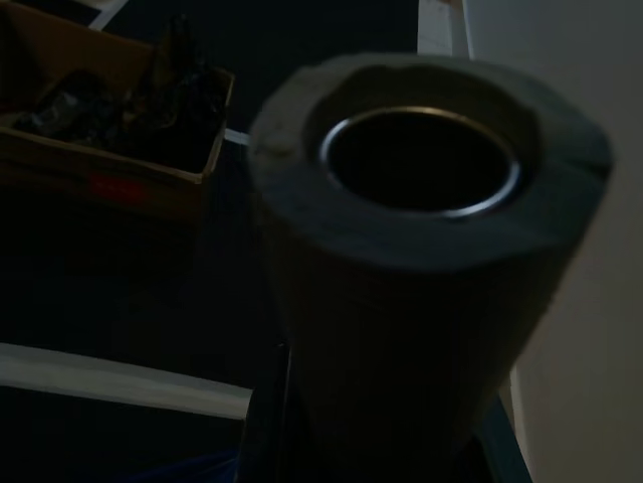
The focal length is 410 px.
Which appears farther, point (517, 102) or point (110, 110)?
point (110, 110)

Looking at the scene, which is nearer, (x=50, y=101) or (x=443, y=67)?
(x=443, y=67)

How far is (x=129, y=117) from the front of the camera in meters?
0.808

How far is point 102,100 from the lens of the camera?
822 mm

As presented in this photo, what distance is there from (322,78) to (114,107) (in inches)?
35.44

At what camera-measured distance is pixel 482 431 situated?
0.226 ft

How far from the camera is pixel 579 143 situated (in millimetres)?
47

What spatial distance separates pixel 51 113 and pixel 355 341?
0.981 meters

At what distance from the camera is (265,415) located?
0.238 feet

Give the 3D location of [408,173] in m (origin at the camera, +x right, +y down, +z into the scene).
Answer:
(0.013, -0.010, 0.060)

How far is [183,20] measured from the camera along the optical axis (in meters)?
0.757

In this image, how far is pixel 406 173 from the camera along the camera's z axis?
0.197 feet

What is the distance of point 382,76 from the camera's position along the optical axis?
0.185ft

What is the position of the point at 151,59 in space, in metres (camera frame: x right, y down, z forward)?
(-0.350, -0.373, 0.838)

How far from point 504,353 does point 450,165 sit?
0.086 feet

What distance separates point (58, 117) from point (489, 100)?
38.00 inches

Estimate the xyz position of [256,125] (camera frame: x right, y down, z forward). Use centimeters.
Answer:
(-0.8, -1.5, 5.3)

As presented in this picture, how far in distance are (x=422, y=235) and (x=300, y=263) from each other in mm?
13

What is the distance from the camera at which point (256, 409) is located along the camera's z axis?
0.245 feet

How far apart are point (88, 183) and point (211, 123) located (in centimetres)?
25.4

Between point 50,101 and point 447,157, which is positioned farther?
point 50,101
